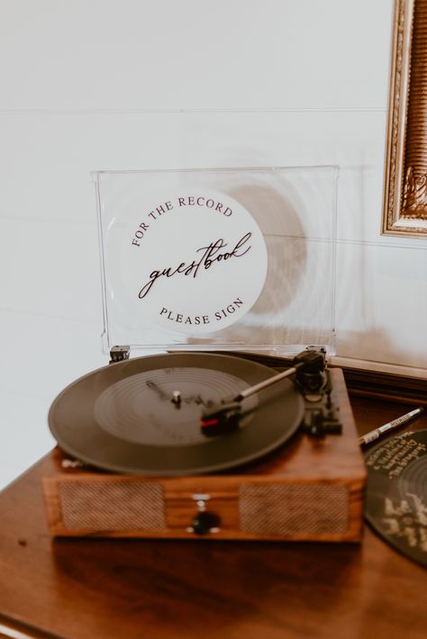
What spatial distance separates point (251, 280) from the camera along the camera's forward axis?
1.14 metres

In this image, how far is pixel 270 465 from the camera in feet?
2.57

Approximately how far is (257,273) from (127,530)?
513 millimetres

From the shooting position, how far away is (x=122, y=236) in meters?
1.15

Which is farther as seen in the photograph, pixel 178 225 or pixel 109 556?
pixel 178 225

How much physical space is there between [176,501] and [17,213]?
36.4 inches

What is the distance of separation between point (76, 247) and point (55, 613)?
874 mm

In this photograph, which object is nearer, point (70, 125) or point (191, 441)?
point (191, 441)

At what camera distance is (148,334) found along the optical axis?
120 centimetres

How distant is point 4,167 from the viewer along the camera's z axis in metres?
1.45

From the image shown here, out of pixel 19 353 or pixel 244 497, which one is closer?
pixel 244 497

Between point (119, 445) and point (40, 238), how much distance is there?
0.78 m

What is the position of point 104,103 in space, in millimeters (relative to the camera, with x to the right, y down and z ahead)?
(-223, -440, 1297)

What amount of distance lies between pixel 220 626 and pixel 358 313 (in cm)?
68

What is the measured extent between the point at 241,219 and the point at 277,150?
0.16 m

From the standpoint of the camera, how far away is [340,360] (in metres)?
1.24

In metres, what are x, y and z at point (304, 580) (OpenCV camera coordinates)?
(0.11, 0.30, 0.74)

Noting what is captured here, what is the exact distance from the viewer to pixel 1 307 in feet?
5.18

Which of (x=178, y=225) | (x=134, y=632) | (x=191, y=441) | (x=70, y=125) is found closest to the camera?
(x=134, y=632)

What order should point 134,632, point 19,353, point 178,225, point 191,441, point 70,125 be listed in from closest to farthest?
point 134,632 → point 191,441 → point 178,225 → point 70,125 → point 19,353

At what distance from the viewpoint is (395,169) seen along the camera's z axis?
1.08m

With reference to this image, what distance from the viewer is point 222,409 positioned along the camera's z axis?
0.84 metres

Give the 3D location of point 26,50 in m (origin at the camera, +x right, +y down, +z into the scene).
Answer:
(-0.39, -0.57, 1.34)
